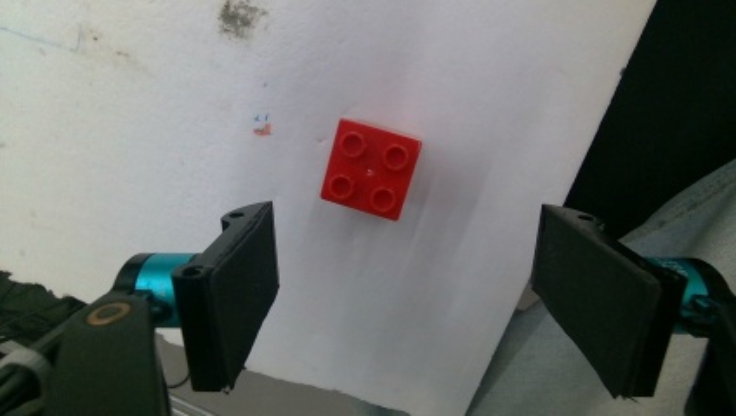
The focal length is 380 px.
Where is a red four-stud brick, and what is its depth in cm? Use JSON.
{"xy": [374, 169], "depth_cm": 13.8}
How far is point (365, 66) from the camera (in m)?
0.168
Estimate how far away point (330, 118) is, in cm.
17.4
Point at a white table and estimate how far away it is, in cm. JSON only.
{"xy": [131, 130], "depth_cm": 19.0}
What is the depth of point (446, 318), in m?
0.186
